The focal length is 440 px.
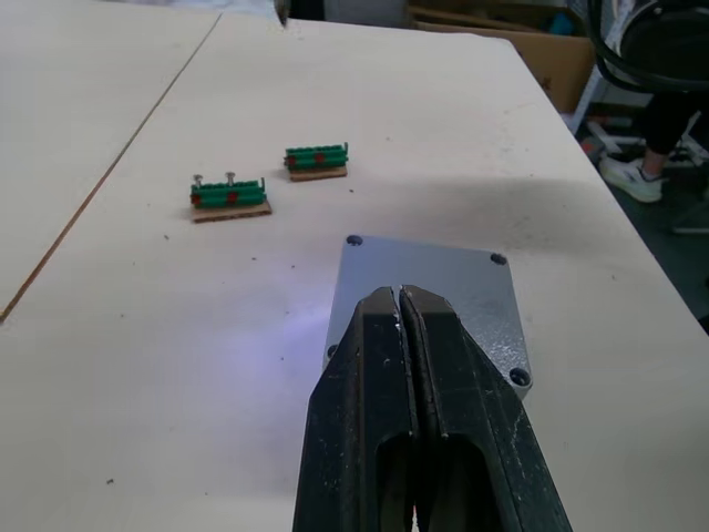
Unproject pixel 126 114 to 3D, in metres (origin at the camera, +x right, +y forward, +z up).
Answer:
(-0.193, 0.368, 0.128)

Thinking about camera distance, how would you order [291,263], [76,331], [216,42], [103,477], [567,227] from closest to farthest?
[103,477] < [76,331] < [291,263] < [567,227] < [216,42]

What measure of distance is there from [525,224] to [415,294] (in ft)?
0.846

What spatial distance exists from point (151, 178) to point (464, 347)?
298 mm

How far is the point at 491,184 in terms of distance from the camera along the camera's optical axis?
34.6 cm

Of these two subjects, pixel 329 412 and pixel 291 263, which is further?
pixel 291 263

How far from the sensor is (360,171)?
34.1 centimetres

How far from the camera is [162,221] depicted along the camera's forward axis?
10.98 inches

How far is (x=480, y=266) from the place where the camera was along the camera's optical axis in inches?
7.62

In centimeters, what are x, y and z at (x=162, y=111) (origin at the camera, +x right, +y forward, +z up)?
(-16.7, 37.9, 13.4)

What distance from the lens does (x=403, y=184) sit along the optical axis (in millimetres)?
334

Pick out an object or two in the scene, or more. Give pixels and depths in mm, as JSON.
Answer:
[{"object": "lid", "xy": [465, 284], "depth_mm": 185}]

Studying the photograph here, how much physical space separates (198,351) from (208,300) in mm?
33

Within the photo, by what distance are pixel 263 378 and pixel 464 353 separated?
0.156 metres

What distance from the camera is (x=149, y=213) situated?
283mm

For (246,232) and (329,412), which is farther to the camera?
(246,232)

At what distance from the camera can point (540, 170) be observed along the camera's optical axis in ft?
1.217

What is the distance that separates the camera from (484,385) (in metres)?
0.065
